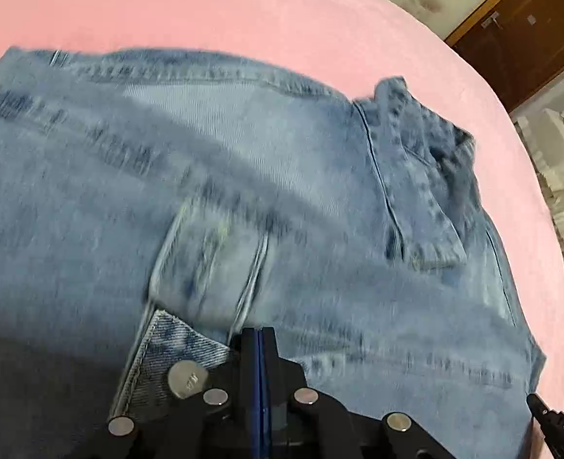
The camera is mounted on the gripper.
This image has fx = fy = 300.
Prompt: Compute the norm of the vector from the spot at column 324, row 437 to the spot at column 59, row 428. Report lengths in mm.
Response: approx. 104mm

Prompt: Which is nearer to us in this shot, the spot at column 148, row 353 or the spot at column 324, row 437?
Response: the spot at column 324, row 437

Prompt: which is deeper the spot at column 302, row 422 or the spot at column 162, row 344
Response: the spot at column 162, row 344

Prompt: Is the spot at column 59, row 428 less than 160mm out from the lens?
Response: yep

Prompt: Depth estimate for the spot at column 294, row 414, please. Report lengths in mm.
Response: approx. 70mm

Prompt: I'd like the distance from the camera to the spot at column 151, row 367. Report lengths in mm.
Response: approx. 99mm

